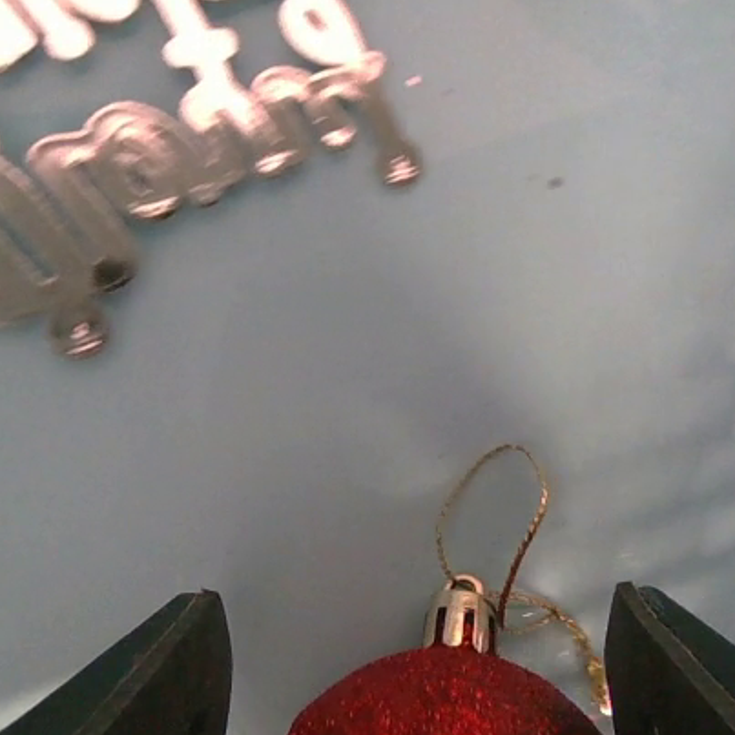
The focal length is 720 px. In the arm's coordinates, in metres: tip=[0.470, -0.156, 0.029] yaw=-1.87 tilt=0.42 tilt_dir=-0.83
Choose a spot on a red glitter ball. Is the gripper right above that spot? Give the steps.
Red glitter ball: at (447, 724)
Spot straight below the gripper: (420, 631)
Offset right in the image ≈ -0.001 m
Offset up in the image ≈ -0.003 m
Image right, in the arm's axes = (cos(yaw), sin(yaw)) = (cos(-1.87), sin(-1.87)) = (-0.295, -0.956)
Image up, in the arm's axes = (-sin(yaw), cos(yaw)) = (0.956, -0.295)
Move = offset right * image right + offset up * image up = -0.001 * (-0.295, -0.956) + (-0.003) * (0.956, -0.295) = (-0.003, 0.002) m
Goal = tip + move = (0.470, -0.156) + (-0.003, 0.002) = (0.467, -0.154) m
Distance to move = sqrt((-0.003)^2 + 0.002^2) = 0.004 m
Lined up (within 0.02 m)? 0.004 < 0.02, so yes
